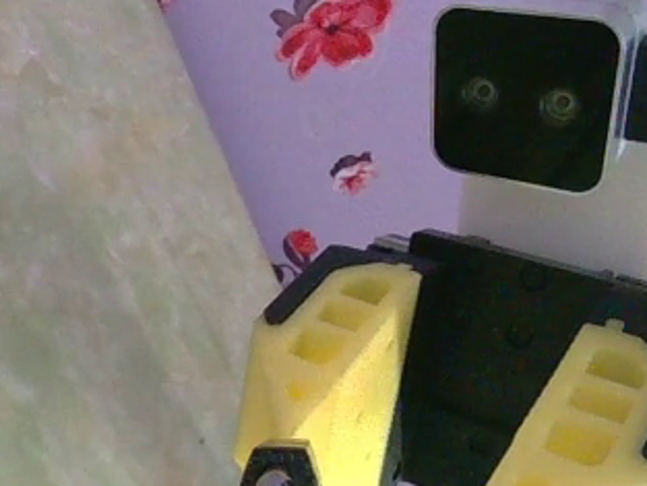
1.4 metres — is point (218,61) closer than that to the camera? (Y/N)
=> Y
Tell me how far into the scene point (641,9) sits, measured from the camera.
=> approx. 0.180 metres
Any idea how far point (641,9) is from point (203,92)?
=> approx. 0.669 metres
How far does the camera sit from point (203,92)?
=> approx. 0.814 metres
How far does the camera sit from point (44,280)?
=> approx. 0.393 metres
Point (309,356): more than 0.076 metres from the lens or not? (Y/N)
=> Y
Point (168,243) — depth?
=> approx. 0.551 metres
